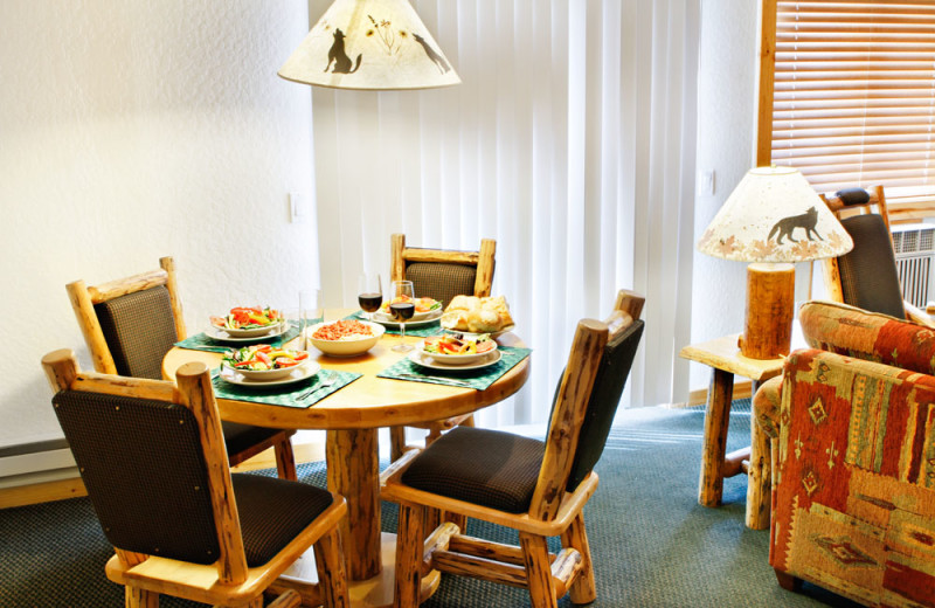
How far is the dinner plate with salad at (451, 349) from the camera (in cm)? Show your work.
Edges: (414, 351), (499, 351)
Physical span ≈ 21.4 cm
Span in pixels = 499 − 414 = 85 px
Focal length ≈ 820 px
Depth = focal length × physical span ÷ span in pixels = 820 × 21.4 ÷ 85 = 206.4 cm
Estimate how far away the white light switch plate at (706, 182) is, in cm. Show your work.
Edges: (709, 169), (709, 195)
Physical span ≈ 12.3 cm
Span in pixels = 195 − 169 = 26 px
Depth = focal length × physical span ÷ span in pixels = 820 × 12.3 ÷ 26 = 387.9 cm
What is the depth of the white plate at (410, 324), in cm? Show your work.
Edges: (374, 320), (440, 318)
Physical span ≈ 19.8 cm
Span in pixels = √((440 − 374)² + (320 − 318)²) = 66 px
Depth = focal length × physical span ÷ span in pixels = 820 × 19.8 ÷ 66 = 246.0 cm
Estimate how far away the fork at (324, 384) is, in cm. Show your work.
Edges: (298, 397), (335, 380)
Physical span ≈ 9.7 cm
Span in pixels = √((335 − 298)² + (397 − 380)²) = 41 px
Depth = focal length × physical span ÷ span in pixels = 820 × 9.7 ÷ 41 = 194.0 cm
